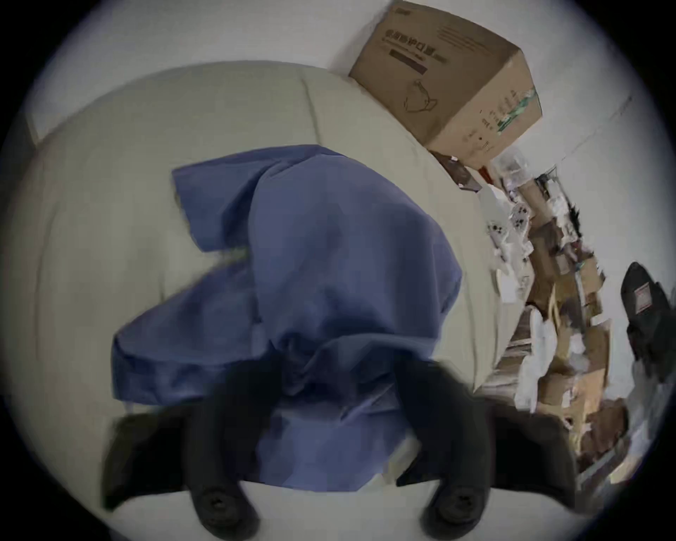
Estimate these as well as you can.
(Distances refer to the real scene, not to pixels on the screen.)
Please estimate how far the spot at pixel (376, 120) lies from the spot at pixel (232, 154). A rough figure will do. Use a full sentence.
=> The direct distance between the spot at pixel (376, 120) and the spot at pixel (232, 154) works out to 41 cm.
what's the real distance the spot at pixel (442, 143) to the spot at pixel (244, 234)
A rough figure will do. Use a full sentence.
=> The Euclidean distance from the spot at pixel (442, 143) to the spot at pixel (244, 234) measures 67 cm.
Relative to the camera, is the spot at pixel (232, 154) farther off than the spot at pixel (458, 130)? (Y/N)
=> N
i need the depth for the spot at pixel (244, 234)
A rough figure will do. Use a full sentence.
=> The distance between the lens and the spot at pixel (244, 234) is 17 cm.
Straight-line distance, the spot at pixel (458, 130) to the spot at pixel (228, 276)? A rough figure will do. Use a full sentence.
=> The vector from the spot at pixel (458, 130) to the spot at pixel (228, 276) has a length of 72 cm.
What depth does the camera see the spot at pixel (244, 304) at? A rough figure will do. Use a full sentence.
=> Seen from the camera, the spot at pixel (244, 304) lies at a depth of 14 cm.
